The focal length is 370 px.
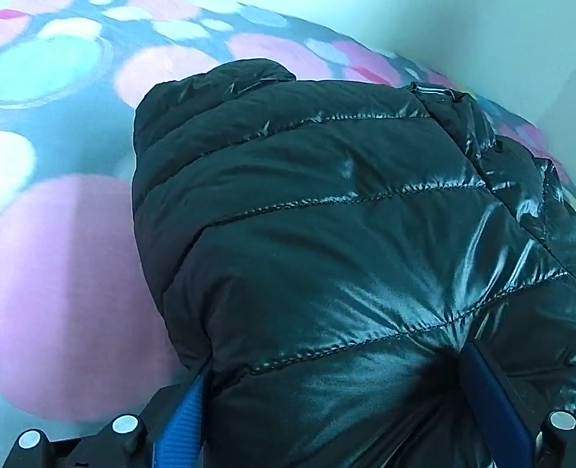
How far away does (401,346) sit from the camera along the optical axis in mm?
103

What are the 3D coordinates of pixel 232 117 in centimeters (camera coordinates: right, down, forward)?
(-2.4, -4.9, 14.9)

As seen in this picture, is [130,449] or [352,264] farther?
[352,264]

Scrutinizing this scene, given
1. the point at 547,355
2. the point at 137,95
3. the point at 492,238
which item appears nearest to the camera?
the point at 547,355

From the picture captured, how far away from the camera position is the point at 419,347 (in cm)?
10.3

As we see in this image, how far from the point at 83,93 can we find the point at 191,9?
293 millimetres

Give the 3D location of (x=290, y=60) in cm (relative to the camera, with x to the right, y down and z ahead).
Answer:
(-0.4, -24.4, 47.8)

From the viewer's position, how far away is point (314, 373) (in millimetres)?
96

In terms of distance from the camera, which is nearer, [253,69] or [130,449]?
[130,449]

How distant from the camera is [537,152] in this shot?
73.7 centimetres

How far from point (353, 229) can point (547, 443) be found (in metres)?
0.09

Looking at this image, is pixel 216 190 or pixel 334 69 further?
pixel 334 69

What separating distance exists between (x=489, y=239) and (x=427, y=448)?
0.08m

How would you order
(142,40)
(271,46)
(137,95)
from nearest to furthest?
(137,95)
(142,40)
(271,46)

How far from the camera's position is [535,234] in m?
0.13

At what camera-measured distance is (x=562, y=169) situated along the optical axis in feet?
2.54

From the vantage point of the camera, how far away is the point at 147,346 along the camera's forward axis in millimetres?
189

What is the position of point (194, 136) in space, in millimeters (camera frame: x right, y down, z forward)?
(-40, -41, 148)

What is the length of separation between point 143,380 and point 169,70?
1.070 feet

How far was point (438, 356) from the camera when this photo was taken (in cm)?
10.3

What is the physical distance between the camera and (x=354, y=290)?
0.11 m

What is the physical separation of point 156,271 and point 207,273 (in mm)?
32

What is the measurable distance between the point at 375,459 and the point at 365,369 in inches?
1.04
